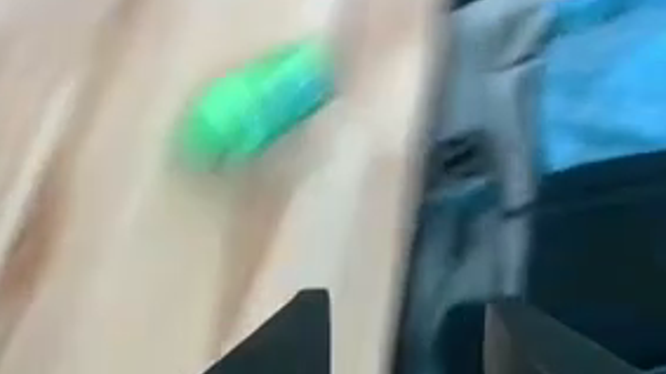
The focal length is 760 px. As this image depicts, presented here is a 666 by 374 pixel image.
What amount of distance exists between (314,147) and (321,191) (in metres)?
0.025

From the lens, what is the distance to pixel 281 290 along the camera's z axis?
0.383 metres

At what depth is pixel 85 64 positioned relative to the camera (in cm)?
31.8

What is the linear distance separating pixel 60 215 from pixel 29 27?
75 millimetres

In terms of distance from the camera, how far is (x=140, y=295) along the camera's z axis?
318 mm

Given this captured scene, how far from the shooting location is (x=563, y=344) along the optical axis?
0.278ft

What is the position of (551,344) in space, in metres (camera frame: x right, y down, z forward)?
(0.025, 0.018, 0.085)

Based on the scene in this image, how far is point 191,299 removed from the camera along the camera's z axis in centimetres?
33.8

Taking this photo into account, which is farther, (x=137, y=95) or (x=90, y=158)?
(x=137, y=95)

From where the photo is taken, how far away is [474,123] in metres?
0.516

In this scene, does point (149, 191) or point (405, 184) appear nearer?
point (149, 191)

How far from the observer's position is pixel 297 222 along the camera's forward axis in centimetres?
40.1

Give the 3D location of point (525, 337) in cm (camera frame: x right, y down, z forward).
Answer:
(2.2, 1.7, 8.8)

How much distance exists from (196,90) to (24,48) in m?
0.086

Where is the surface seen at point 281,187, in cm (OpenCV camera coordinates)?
(-2.7, 0.0, 39.6)

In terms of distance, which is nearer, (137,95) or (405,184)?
(137,95)

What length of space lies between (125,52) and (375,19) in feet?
0.664

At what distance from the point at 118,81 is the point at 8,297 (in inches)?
4.12

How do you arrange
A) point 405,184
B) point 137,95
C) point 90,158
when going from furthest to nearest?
point 405,184 > point 137,95 > point 90,158

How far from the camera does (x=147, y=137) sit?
13.23 inches

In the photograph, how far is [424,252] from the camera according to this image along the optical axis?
47.7 cm

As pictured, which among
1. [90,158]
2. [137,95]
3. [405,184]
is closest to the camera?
[90,158]
